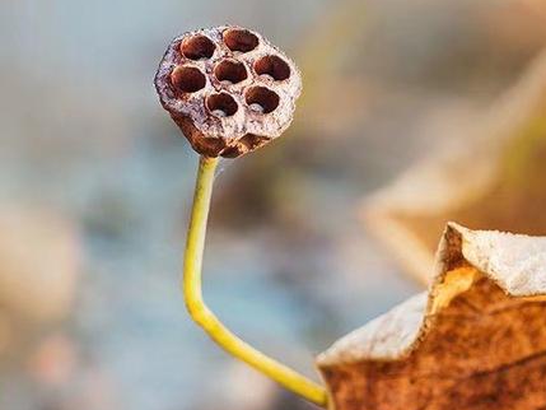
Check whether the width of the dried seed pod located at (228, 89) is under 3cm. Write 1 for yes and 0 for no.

0

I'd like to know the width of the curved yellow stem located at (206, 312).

around 1.0cm

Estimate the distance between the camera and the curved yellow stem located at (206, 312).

around 98.7cm

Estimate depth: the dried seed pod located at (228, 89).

around 92.7cm

